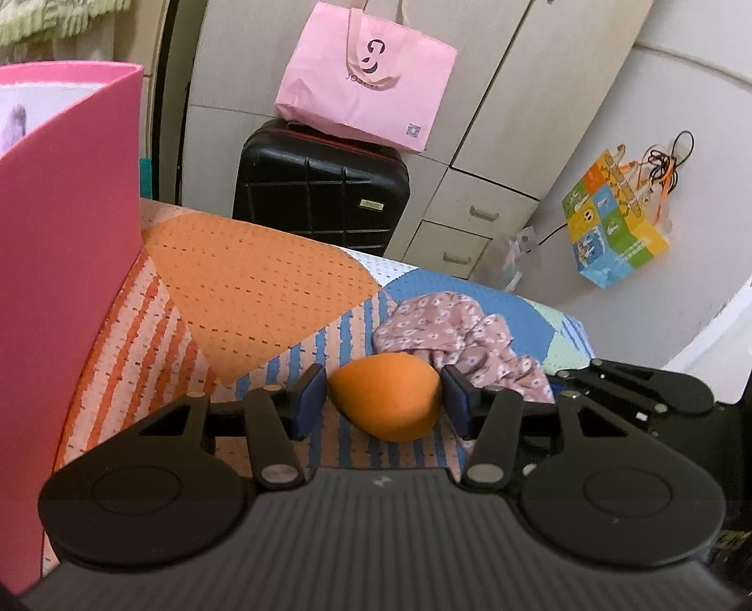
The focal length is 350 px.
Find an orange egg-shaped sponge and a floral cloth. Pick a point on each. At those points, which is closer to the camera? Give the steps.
Orange egg-shaped sponge: pixel (387, 393), depth ≈ 12.7 cm
Floral cloth: pixel (445, 327), depth ≈ 17.5 cm
Comparison: 12.7 < 17.5
Answer: orange egg-shaped sponge
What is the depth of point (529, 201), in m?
0.98
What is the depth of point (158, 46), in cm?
61.4
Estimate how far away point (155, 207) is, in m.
0.20
